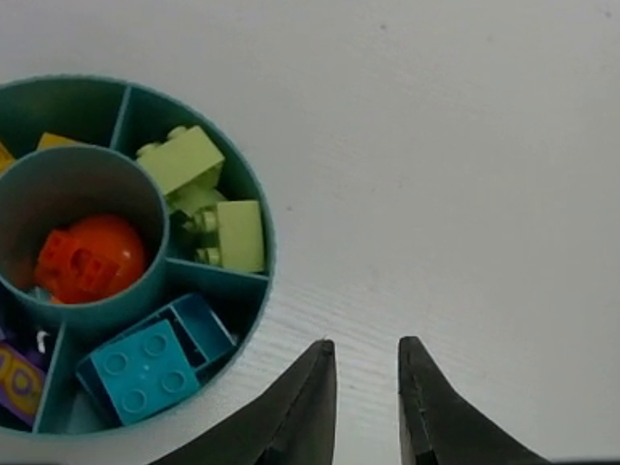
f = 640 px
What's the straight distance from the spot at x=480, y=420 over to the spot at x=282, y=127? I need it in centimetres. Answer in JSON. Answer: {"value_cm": 32.8}
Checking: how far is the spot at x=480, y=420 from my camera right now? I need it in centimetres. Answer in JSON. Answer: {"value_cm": 9.0}
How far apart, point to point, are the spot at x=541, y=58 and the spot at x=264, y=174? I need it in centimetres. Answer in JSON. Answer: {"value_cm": 23.5}
